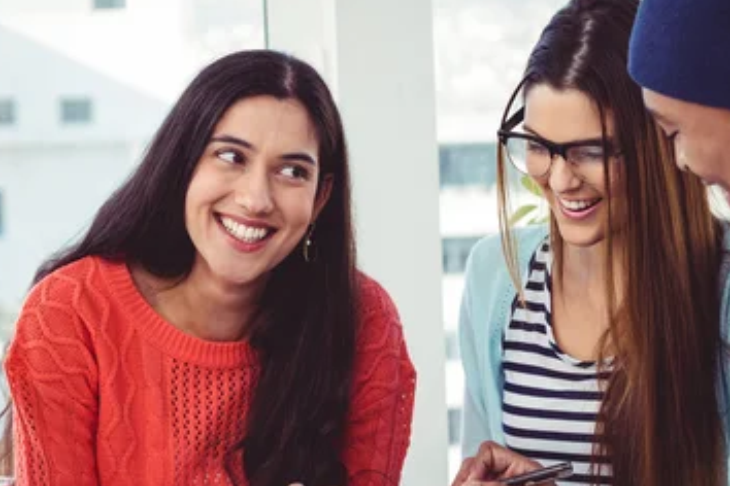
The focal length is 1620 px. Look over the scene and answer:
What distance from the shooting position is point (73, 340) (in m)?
2.46

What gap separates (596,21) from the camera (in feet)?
8.00

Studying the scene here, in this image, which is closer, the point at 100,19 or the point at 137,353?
the point at 137,353

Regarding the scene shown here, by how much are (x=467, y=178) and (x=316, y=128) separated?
50.5 inches

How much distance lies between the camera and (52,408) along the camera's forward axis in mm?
2407

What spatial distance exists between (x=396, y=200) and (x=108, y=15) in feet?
2.86

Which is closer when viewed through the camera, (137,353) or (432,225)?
(137,353)

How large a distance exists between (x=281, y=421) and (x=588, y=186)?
59 centimetres

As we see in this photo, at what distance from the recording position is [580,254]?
8.53ft

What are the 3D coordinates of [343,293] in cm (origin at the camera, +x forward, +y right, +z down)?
(266, -4, 8)

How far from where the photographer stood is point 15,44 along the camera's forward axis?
13.0 ft

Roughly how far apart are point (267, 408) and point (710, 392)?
0.67m

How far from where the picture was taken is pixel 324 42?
3831 mm

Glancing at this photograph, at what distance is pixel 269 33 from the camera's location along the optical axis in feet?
12.7

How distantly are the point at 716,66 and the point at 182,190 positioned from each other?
122cm

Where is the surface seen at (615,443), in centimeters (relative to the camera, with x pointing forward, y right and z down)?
(243, 38, 30)

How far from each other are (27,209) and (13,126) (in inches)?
8.1

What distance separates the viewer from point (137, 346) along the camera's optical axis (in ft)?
8.24

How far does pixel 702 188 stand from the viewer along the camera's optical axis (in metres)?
2.43

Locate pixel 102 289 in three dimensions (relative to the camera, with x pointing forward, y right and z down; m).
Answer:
(2.53, -0.41, 0.07)
